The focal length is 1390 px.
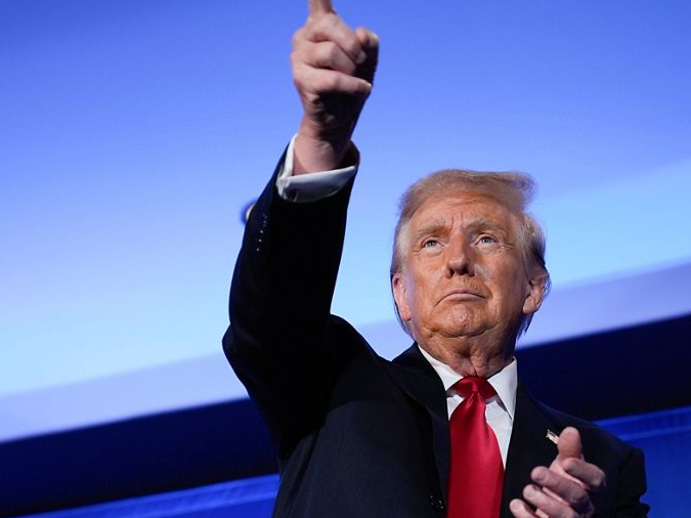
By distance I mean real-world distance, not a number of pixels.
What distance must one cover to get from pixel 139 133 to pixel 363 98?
93.6 inches

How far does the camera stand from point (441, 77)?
3436mm

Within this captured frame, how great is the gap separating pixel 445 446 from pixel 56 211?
260 cm

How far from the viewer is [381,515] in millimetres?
1508

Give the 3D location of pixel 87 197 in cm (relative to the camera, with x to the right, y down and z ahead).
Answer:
(-72, -17, 392)

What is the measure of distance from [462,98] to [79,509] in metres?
2.21

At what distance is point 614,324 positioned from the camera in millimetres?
3875

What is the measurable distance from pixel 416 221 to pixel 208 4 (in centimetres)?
161

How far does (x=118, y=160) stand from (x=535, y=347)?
1.30 meters

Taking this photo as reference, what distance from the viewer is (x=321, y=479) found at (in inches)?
62.2

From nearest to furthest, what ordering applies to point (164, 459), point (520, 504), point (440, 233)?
point (520, 504) → point (440, 233) → point (164, 459)

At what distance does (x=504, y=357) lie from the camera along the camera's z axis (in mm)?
1810

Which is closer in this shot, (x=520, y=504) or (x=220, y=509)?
(x=520, y=504)

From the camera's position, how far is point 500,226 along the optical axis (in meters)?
1.90

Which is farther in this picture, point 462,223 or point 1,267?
point 1,267

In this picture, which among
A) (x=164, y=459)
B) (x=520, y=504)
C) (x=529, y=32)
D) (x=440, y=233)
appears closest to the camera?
(x=520, y=504)

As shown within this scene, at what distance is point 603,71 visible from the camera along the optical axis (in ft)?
10.9

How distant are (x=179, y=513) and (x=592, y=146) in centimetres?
195

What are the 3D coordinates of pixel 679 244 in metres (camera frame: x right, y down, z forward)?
(0.90, -0.04, 3.71)

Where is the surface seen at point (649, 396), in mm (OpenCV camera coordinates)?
(938, 425, 4243)

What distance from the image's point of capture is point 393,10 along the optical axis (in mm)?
3308

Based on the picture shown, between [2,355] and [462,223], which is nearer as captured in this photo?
[462,223]

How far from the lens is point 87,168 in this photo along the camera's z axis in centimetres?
383
